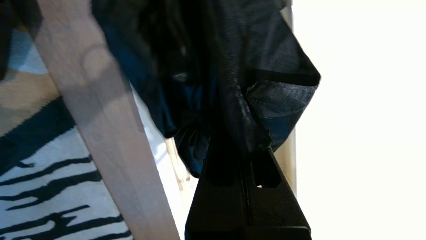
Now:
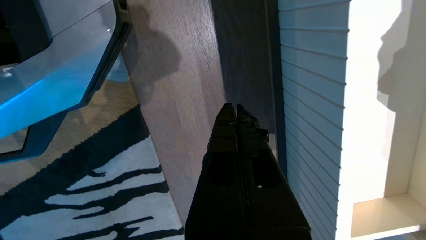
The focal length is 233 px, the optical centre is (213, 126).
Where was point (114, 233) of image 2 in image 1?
[52, 222]
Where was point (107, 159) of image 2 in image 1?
[34, 149]
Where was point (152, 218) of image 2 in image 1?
[88, 206]
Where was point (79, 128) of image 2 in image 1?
[1, 120]
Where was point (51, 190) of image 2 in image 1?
out of view
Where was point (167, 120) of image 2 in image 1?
[91, 111]
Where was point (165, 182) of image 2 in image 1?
[97, 171]
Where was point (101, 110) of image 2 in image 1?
[21, 102]
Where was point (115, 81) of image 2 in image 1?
[32, 73]
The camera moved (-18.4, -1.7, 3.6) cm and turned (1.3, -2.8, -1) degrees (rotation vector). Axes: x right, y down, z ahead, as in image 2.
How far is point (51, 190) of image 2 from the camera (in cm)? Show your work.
Match in image 1: out of view, so can't triangulate
Estimated depth ≈ 65.1 cm
